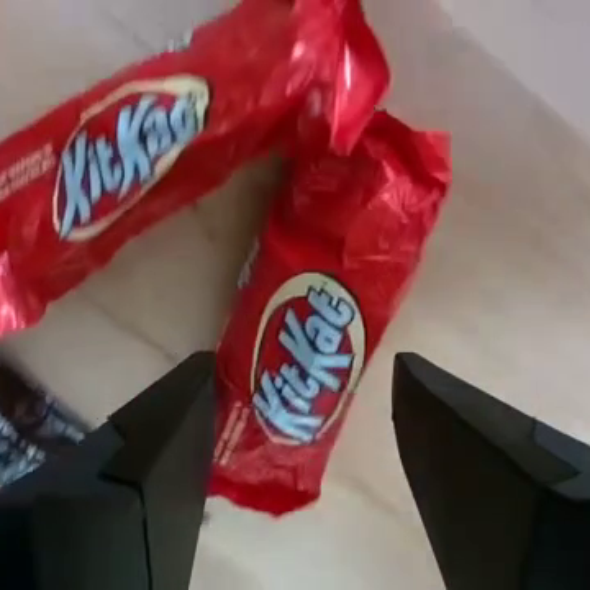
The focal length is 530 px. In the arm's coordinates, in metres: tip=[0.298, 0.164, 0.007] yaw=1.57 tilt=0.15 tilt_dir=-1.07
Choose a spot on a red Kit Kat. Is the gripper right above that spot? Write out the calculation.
Red Kit Kat: at (308, 353)
Going straight down, the gripper lands at: (316, 383)
Gap right in the picture ≈ -0.001 m
Gap up in the picture ≈ 0.012 m
Picture right, in the arm's axes = (cos(yaw), sin(yaw)) = (cos(1.57), sin(1.57)) = (0.001, 1.000)
Picture up, in the arm's axes = (-sin(yaw), cos(yaw)) = (-1.000, 0.001)
Move = gap right · picture right + gap up · picture up = -0.001 · (0.001, 1.000) + 0.012 · (-1.000, 0.001) = (-0.012, -0.001) m
New position = tip + move = (0.298, 0.164) + (-0.012, -0.001) = (0.286, 0.163) m
Distance to move = √((-0.012)² + (-0.001)²) = 0.012 m
Lined up (within 0.02 m)? 0.012 < 0.02, so yes
